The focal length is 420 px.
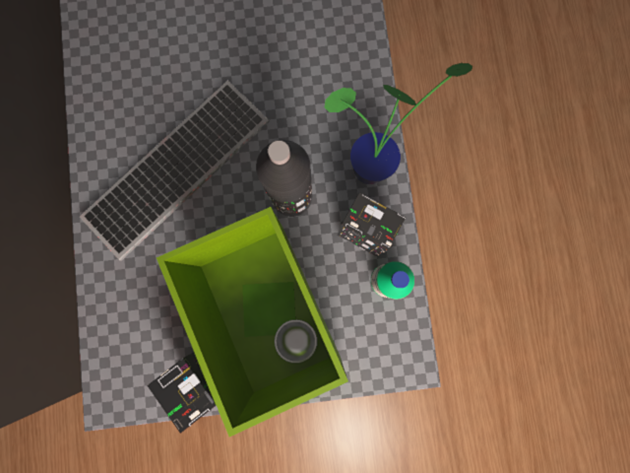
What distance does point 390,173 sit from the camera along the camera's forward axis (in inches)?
32.25

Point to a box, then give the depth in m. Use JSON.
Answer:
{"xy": [183, 392], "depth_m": 0.697}

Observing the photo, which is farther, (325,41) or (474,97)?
(474,97)

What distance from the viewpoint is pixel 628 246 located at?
5.586ft

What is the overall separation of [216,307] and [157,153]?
0.353 meters

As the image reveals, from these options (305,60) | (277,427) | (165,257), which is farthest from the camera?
(277,427)

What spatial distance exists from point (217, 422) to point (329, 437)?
0.440 metres

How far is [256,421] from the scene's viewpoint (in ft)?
2.107

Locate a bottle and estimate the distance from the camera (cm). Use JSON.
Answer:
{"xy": [285, 176], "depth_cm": 63.9}

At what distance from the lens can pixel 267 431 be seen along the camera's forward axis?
163.0cm

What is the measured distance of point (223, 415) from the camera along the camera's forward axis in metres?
0.643

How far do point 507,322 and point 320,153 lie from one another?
3.900 ft

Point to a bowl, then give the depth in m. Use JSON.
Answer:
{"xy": [295, 341], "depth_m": 0.860}

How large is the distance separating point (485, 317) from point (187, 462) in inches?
50.94

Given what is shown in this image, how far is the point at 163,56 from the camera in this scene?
94.3cm

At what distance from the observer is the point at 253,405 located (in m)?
0.737

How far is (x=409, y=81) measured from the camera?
1.788 meters

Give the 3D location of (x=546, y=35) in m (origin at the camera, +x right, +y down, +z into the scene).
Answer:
(0.997, -0.862, 1.807)

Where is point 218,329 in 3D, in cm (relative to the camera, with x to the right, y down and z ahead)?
(-18.5, 17.7, 80.2)

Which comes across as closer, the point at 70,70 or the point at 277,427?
the point at 70,70
